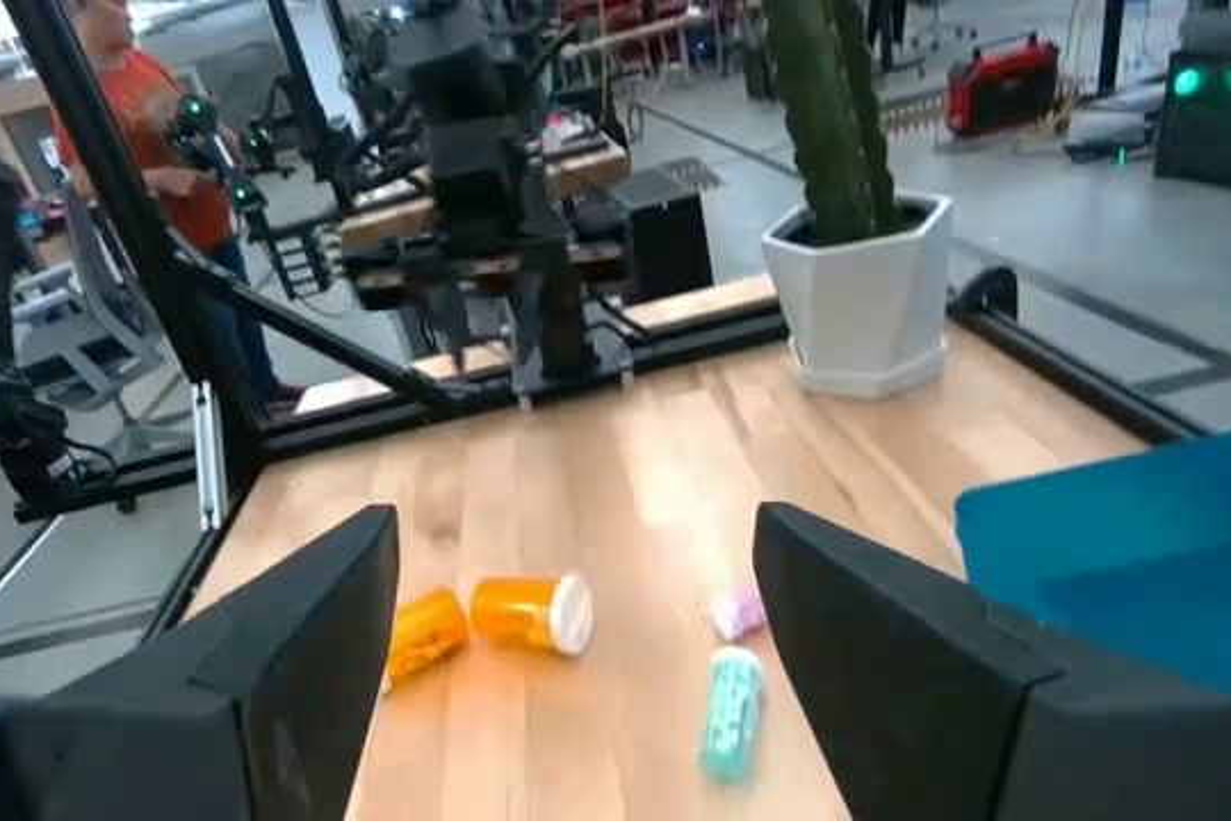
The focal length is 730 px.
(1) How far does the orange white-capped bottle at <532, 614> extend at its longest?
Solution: 3 inches, roughly.
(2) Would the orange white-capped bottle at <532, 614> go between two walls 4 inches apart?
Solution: yes
